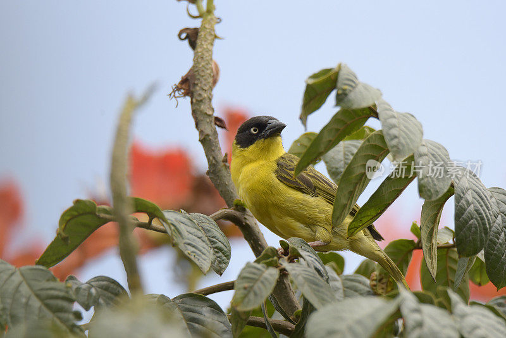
Relative to the camera, the yellow weaver bird sits at a depth of 41.6 cm.
Comparing how far the surface at x=165, y=200 and the surface at x=471, y=235 are from the camera, the nearer is the surface at x=471, y=235.
The surface at x=197, y=248 sits 25.6 cm from the camera.
The surface at x=244, y=286 is at a depth of 23.5 cm.
